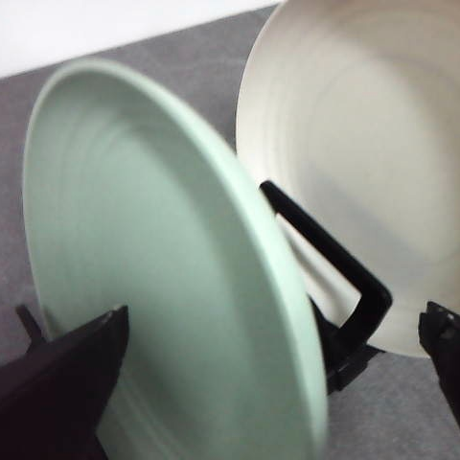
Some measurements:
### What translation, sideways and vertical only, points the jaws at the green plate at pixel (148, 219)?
Slide 5.3 centimetres left and 1.3 centimetres up.

